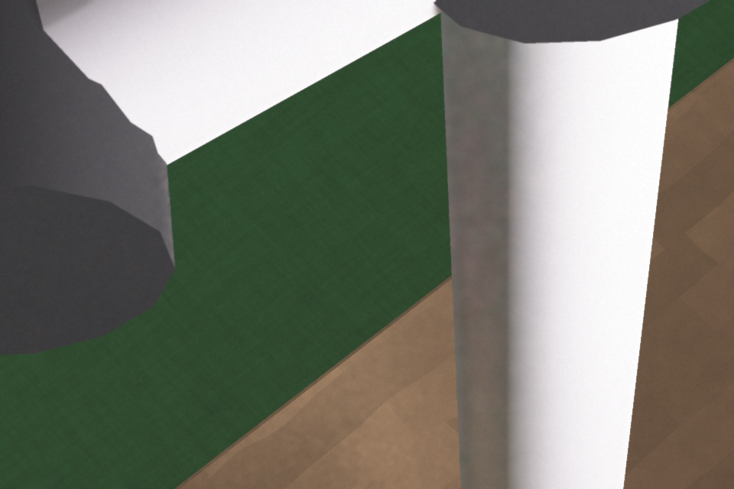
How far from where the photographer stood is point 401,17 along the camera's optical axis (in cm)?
43.7

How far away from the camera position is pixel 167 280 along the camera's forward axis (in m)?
0.443

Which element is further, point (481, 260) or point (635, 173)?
point (481, 260)

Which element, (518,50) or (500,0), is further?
(518,50)

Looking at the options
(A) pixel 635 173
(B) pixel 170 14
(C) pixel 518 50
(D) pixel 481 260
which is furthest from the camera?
(D) pixel 481 260

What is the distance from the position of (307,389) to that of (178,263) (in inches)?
34.67

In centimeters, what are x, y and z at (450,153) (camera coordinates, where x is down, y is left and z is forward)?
(-2.1, -1.9, 54.9)

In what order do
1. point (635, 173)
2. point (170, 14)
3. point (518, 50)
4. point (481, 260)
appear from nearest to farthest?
point (170, 14) → point (518, 50) → point (635, 173) → point (481, 260)

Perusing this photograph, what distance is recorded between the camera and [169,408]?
6.136 feet

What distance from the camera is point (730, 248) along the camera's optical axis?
1.120m

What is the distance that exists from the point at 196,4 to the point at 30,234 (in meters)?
0.050

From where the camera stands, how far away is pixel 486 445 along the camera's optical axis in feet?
2.205

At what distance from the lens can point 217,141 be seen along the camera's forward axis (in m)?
1.993

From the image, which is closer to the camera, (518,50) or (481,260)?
(518,50)

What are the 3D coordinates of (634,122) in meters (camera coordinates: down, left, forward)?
(-0.026, -0.058, 0.514)

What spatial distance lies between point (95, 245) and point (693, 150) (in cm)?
74.7

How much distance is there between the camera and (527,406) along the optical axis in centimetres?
63.4

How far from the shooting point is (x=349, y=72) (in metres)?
2.039

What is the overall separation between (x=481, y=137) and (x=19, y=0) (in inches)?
5.17

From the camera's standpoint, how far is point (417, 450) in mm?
1054

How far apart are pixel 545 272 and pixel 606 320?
0.038 meters

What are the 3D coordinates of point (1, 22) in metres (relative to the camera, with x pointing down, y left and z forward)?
(-0.039, 0.065, 0.423)

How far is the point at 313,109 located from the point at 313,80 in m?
1.573
